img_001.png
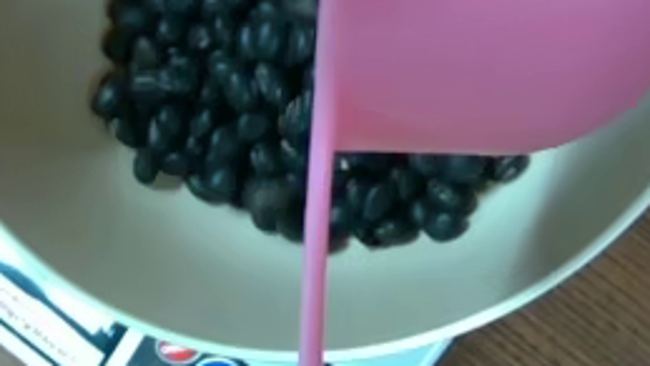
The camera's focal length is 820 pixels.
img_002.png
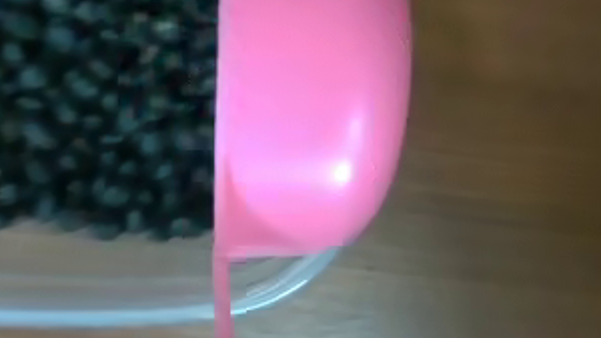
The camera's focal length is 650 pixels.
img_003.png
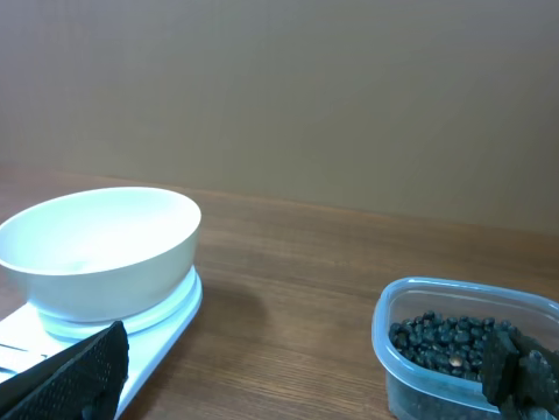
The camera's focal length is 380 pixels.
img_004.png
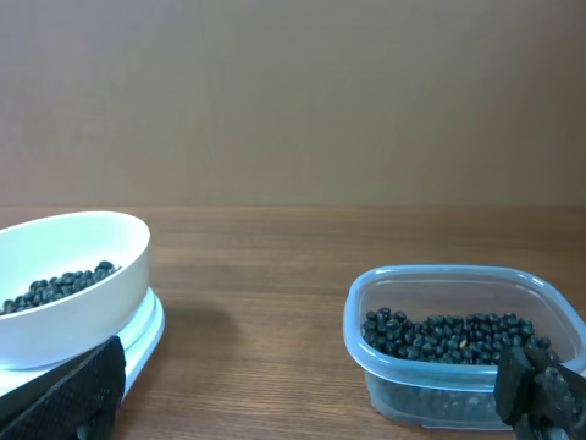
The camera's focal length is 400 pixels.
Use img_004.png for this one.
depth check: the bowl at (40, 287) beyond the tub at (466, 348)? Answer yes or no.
Yes.
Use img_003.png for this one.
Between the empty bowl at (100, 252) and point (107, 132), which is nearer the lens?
The empty bowl at (100, 252) is nearer.
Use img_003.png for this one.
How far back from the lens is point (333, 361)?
It's roughly 33.5 cm from the lens.
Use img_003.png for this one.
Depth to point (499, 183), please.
It's about 54.0 cm away.
